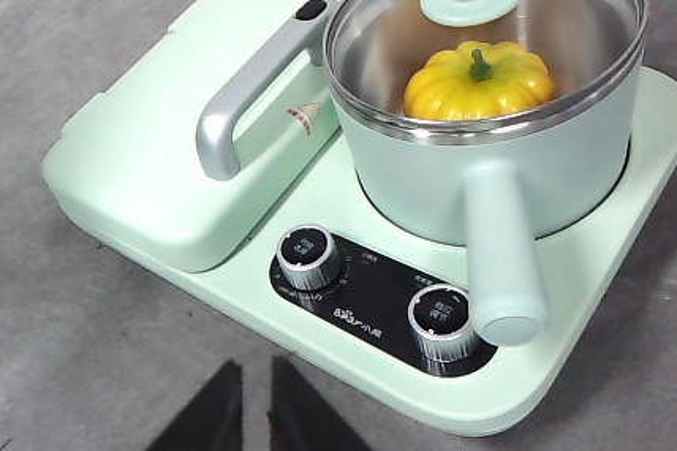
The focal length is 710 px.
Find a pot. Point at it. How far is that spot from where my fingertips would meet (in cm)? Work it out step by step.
Where the fingertips would meet: at (258, 384), depth ≈ 12.3 cm
Pot: at (487, 184), depth ≈ 33.1 cm
Forward = object depth - fingertip depth = 33.1 - 12.3 = 20.8 cm
Right of the fingertips ≈ 10.8 cm
Down from the fingertips ≈ -4.3 cm
Straight-line distance = √(forward² + right² + down²) = √(20.8² + 10.8² + (-4.3)²) = 23.8 cm
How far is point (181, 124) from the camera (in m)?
0.470
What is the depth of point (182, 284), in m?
0.445
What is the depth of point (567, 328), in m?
0.342
